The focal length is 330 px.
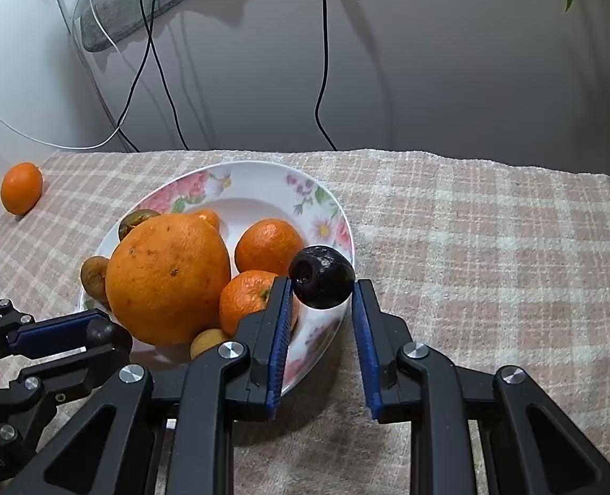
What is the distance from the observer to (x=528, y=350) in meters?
0.134

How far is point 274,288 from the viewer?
0.366 ft

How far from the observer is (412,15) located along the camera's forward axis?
26.0 cm

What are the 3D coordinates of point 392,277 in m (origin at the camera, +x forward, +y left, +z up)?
(0.182, -0.049, -0.018)

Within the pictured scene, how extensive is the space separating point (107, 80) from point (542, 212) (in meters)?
0.666

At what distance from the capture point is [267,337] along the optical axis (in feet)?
0.288

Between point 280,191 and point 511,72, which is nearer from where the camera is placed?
point 280,191

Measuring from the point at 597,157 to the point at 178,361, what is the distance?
50.2 centimetres

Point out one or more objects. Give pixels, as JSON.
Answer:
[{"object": "loose tangerine", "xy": [20, 186]}]

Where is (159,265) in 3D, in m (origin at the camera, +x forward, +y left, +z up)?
(0.139, 0.066, -0.010)

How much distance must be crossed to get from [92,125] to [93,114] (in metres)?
0.021

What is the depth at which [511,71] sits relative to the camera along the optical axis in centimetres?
26.5

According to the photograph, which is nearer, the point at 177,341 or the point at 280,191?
the point at 177,341

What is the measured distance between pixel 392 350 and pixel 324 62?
35.7 cm

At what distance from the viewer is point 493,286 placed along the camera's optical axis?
0.162 m

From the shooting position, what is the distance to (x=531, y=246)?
0.556 ft

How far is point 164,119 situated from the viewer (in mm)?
502

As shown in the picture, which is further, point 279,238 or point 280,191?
point 280,191
